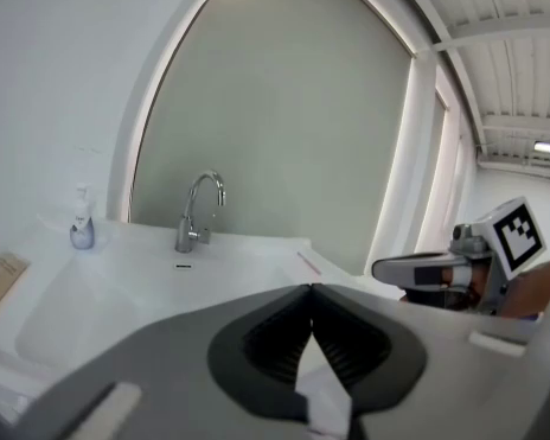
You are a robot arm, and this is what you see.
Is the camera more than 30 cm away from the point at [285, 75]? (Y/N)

Y.

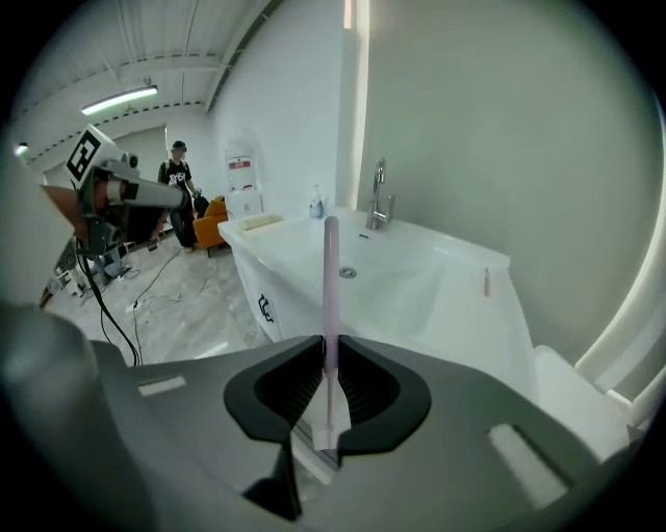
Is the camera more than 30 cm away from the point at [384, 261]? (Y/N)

Y.

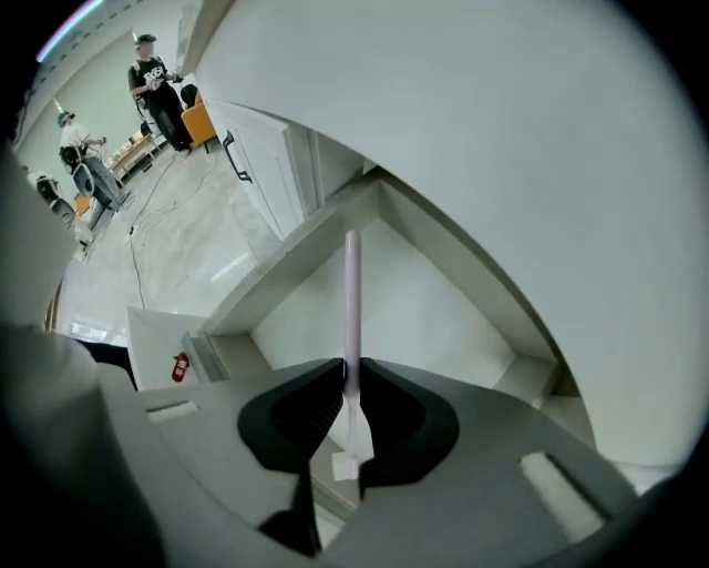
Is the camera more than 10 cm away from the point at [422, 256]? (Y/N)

Y.

